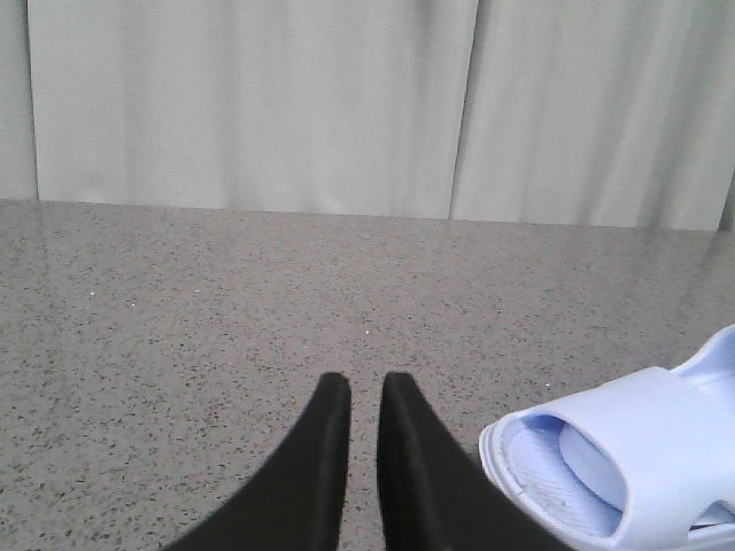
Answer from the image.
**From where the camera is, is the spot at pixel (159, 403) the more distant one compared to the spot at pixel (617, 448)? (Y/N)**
Y.

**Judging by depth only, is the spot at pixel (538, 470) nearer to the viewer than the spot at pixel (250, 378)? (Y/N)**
Y.

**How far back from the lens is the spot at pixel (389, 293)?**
18.7 inches.

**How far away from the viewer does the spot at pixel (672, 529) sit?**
9.3 inches.

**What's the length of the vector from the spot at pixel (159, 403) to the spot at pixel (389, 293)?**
8.4 inches.

